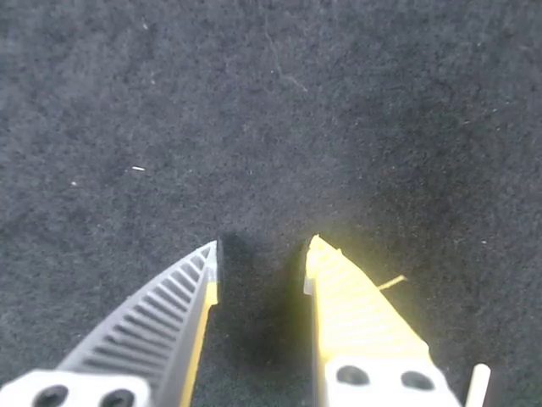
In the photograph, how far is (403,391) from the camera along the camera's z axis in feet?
0.230

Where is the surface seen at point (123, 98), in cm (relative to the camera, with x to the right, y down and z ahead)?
(-3.9, -2.8, 10.9)

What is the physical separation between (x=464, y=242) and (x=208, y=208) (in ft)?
0.294

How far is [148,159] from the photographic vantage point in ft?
0.375

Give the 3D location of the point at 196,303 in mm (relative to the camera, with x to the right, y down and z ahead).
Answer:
(-16, 26, 96)

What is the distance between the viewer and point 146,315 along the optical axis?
3.53 inches

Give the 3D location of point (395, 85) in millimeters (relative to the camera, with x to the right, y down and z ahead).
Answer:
(41, -34, 118)

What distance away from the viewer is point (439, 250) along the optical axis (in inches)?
5.31

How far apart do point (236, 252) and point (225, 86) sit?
0.052m

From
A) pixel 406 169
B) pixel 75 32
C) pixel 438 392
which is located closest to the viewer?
pixel 438 392

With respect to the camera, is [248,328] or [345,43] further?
[248,328]

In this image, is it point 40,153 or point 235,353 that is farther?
point 235,353

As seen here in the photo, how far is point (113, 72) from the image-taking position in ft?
0.351

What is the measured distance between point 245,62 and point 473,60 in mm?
70

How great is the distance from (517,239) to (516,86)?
0.174ft

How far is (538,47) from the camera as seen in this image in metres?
0.120

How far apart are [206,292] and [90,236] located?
42 millimetres

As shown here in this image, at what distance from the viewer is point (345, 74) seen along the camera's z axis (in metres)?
0.115

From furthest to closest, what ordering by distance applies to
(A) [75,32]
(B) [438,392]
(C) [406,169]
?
1. (C) [406,169]
2. (A) [75,32]
3. (B) [438,392]

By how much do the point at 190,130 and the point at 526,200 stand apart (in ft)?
0.383

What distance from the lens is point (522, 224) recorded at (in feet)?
0.447

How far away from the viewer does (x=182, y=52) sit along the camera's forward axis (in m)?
0.108
